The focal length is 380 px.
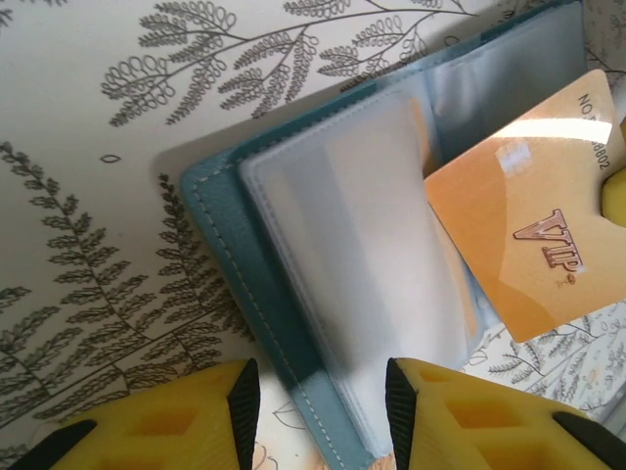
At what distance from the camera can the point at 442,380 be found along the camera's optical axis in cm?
7.5

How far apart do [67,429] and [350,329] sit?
6.3cm

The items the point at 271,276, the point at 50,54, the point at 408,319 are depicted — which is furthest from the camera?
the point at 408,319

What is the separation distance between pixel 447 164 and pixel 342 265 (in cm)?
4.3

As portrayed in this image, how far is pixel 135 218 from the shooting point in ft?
0.255

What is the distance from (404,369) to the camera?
81mm

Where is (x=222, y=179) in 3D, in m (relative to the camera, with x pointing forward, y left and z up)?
(0.080, 0.020, 0.012)

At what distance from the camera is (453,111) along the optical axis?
0.111m

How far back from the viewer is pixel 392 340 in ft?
0.358

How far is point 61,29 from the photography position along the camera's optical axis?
0.217ft

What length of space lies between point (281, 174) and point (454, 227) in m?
0.062

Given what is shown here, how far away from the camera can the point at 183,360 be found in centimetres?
8.8

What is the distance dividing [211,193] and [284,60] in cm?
3.6

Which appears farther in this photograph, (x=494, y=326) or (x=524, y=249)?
(x=494, y=326)

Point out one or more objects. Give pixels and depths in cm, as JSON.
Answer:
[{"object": "orange credit card", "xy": [533, 235], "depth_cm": 12.1}, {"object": "open card holder", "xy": [225, 230], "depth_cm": 8.4}]

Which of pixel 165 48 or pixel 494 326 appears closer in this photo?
pixel 165 48

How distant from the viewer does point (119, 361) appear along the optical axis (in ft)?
0.266

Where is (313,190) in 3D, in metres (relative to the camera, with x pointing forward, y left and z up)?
(0.087, 0.001, 0.010)
